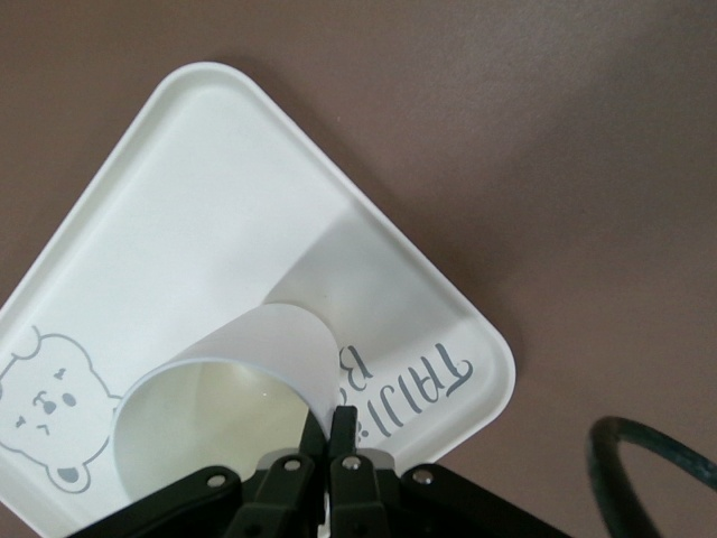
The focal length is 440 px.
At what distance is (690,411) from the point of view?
201 millimetres

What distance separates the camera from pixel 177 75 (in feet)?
0.615

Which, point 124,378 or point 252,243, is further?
point 124,378

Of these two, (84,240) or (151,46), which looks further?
(84,240)

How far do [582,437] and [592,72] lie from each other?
0.554ft

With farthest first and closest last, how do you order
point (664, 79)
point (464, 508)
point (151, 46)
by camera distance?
point (151, 46) > point (664, 79) > point (464, 508)

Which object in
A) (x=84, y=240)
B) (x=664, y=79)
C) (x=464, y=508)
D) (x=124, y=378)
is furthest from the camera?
(x=124, y=378)

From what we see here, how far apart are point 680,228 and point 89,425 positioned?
33.1 centimetres

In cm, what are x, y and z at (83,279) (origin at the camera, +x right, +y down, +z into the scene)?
(-15.1, 0.5, 23.4)

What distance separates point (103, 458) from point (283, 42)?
26.3cm

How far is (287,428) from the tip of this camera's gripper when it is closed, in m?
0.048

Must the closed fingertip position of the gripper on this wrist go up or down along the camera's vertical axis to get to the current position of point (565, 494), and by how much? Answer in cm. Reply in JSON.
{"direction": "down", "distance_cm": 5.6}

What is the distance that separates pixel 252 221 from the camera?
208mm

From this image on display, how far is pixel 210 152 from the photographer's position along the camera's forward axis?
7.95 inches

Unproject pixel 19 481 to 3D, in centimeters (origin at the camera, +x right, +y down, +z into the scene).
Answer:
(-22.3, 13.7, 28.1)

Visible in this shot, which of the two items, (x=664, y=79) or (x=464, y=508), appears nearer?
(x=464, y=508)

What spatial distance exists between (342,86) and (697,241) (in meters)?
0.167

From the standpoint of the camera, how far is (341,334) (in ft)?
0.711

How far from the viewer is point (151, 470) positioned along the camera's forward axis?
0.155m

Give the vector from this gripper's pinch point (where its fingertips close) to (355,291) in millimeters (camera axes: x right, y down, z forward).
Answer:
(8, -50, 46)

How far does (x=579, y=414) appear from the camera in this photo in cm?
21.1

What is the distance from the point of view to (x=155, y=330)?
23.5 centimetres

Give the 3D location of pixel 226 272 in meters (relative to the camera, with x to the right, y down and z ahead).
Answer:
(-0.068, 0.001, 0.218)

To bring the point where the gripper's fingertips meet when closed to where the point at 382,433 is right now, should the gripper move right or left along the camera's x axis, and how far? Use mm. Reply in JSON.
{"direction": "right", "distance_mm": 22}

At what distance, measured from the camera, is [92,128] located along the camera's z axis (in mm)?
215

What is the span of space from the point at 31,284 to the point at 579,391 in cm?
29.0

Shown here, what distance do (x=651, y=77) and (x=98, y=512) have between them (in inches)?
15.24
